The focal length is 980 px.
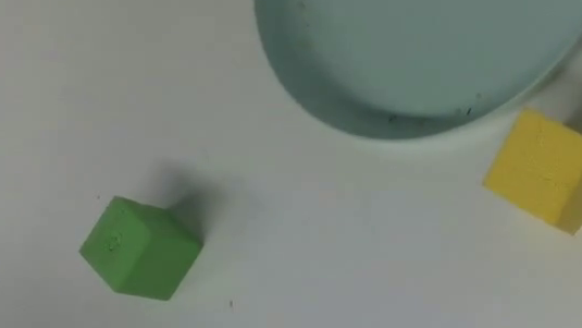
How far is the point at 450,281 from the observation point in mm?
403

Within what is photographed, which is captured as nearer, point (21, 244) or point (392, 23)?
point (392, 23)

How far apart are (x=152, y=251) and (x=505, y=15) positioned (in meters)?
0.195

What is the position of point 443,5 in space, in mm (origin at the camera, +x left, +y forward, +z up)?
(-67, 433, 69)

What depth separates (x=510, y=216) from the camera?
0.394 metres

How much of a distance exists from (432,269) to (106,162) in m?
0.212

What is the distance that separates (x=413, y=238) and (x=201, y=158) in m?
0.133

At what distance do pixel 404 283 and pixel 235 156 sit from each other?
0.390 ft

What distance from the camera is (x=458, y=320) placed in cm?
39.7

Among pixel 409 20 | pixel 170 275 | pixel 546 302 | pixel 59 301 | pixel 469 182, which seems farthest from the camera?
pixel 59 301

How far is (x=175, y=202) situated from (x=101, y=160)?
62mm

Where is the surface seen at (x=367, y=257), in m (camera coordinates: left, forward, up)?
(-0.033, 0.431, -0.041)

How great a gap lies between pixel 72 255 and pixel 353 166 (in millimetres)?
181

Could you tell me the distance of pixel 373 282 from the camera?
1.398ft

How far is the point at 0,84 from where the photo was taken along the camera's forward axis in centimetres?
61.3

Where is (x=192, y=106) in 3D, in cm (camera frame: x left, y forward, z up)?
(5.0, 51.5, 2.9)

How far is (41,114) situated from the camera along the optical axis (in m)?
0.585

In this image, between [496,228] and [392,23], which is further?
[392,23]

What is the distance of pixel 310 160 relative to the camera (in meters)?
0.462

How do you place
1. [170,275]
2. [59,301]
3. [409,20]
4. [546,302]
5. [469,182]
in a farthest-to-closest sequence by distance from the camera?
[59,301]
[170,275]
[409,20]
[469,182]
[546,302]

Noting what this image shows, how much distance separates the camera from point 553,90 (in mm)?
394

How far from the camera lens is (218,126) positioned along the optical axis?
1.645 feet

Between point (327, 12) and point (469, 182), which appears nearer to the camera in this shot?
point (469, 182)
